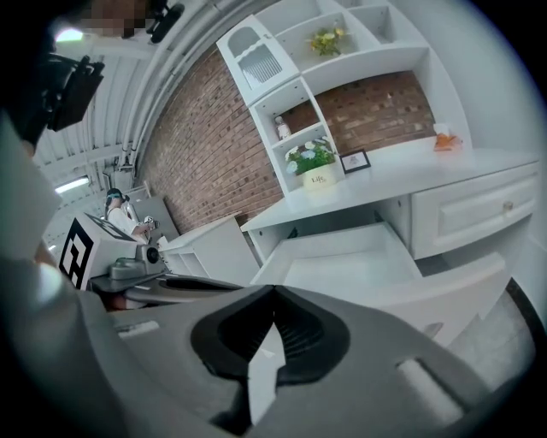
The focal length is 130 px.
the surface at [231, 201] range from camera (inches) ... 47.5
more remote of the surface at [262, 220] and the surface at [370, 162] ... surface at [370, 162]
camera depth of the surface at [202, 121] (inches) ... 38.9
